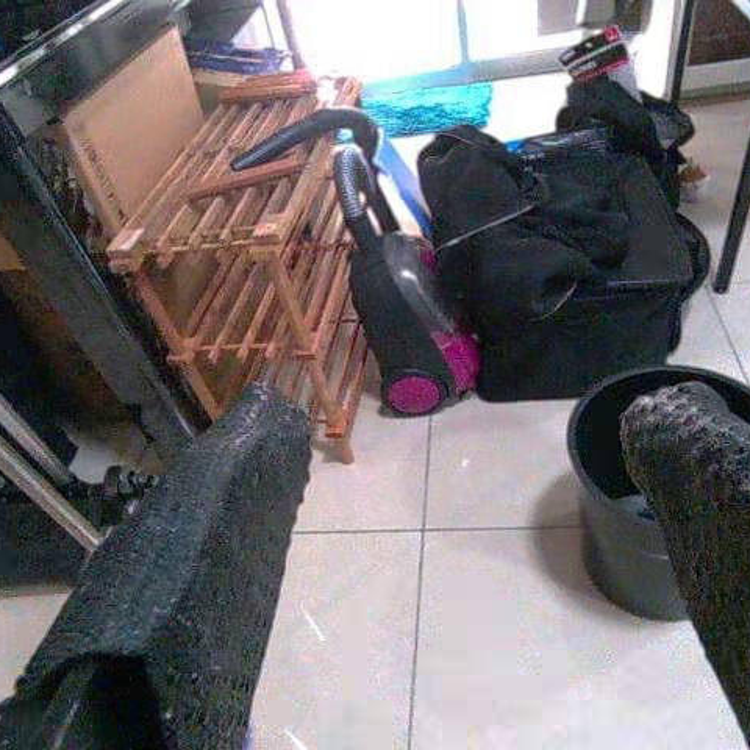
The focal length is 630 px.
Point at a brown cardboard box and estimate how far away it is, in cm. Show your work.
Pixel: (124, 133)
Opposite edges: (103, 84), (169, 167)
Apparent span = √((169 − 103)² + (167 − 84)²) = 106 px
Physical span ≈ 16.1 cm
Distance from the camera = focal length × physical span ÷ apparent span = 630 × 16.1 ÷ 106 = 95.7 cm
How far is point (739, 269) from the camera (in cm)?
117.6
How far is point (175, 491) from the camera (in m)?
0.071
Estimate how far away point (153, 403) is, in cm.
95.5
